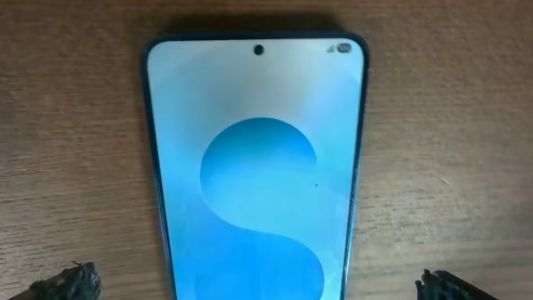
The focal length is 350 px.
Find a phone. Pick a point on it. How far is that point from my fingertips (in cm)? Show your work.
Where the fingertips would meet: pixel (262, 286), depth ≈ 9.5 cm
Phone: pixel (254, 96), depth ≈ 12.0 cm
Forward = object depth - fingertip depth = 12.0 - 9.5 = 2.5 cm
Right of the fingertips ≈ -0.3 cm
Down from the fingertips ≈ -5.6 cm
Distance = sqrt(forward^2 + right^2 + down^2) = sqrt(2.5^2 + (-0.3)^2 + (-5.6)^2) = 6.1 cm
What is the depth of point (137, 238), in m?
0.14
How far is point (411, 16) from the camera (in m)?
0.13
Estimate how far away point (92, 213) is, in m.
0.14
